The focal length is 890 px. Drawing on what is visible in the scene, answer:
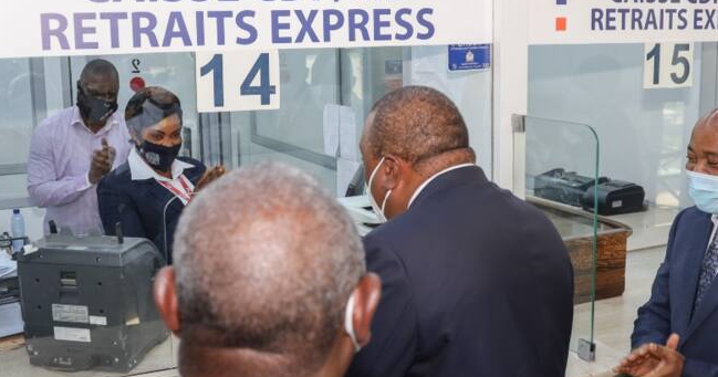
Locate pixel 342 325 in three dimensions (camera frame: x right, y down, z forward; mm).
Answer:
(-16, 131, 850)

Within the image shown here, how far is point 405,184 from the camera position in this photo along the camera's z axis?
67.4 inches

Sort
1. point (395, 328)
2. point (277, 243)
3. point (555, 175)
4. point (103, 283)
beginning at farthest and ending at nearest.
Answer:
1. point (555, 175)
2. point (103, 283)
3. point (395, 328)
4. point (277, 243)

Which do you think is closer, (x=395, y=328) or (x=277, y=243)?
(x=277, y=243)

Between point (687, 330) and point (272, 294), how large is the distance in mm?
1430

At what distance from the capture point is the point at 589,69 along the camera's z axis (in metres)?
3.65

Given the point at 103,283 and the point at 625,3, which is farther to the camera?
the point at 625,3

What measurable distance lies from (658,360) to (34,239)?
160cm

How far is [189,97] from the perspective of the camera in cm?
244

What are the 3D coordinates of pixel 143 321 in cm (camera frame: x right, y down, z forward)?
(-55, 34, 233)

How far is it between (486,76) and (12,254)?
1406 millimetres

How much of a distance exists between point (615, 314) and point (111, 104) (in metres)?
1.80

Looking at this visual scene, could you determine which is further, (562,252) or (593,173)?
(593,173)

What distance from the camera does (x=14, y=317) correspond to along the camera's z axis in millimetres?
2435

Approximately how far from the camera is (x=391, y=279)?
1.45m

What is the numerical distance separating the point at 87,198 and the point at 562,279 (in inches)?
74.0

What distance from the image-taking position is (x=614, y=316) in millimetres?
2751

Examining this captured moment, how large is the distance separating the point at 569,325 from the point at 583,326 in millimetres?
713

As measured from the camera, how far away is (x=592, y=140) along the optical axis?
2298 millimetres

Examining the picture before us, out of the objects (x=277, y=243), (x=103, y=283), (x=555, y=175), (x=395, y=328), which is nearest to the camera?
(x=277, y=243)

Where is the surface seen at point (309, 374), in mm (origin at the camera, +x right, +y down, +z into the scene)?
(-46, 173, 834)

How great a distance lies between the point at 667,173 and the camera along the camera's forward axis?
4.04 metres

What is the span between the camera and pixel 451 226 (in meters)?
1.54
